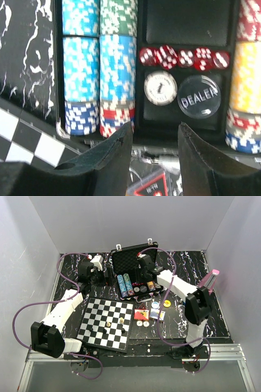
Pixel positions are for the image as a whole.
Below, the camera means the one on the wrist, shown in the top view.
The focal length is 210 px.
Suppose you drive the end effector forward by 0.18 m. Would you still come up short of the white button at 160,87? Answer yes or no.
Answer: No
What is the Euclidean distance from the gripper fingertips to the triangular marker at 156,192 in m? Digits only.
Answer: 0.167
What lateral correction lines the TCP up with the white button at 160,87 in m?
Answer: 0.006 to the right
